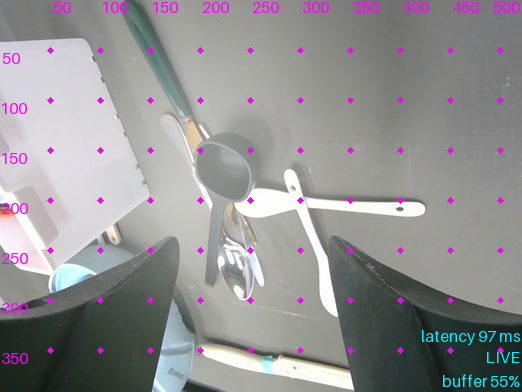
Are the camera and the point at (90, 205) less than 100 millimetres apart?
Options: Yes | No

No

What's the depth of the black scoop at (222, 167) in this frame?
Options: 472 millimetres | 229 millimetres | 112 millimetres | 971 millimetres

229 millimetres

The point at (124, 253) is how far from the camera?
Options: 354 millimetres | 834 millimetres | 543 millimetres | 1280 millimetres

354 millimetres

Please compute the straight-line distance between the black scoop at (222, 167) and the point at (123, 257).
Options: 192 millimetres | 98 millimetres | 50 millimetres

192 millimetres

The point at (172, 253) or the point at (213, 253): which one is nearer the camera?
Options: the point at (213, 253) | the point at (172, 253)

the point at (172, 253)

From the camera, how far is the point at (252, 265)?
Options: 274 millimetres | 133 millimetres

274 millimetres

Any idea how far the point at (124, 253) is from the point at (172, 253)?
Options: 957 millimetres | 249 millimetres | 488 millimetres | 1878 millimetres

249 millimetres

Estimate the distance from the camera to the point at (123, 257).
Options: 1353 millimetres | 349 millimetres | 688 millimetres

349 millimetres

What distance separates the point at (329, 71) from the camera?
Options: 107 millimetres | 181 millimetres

181 millimetres

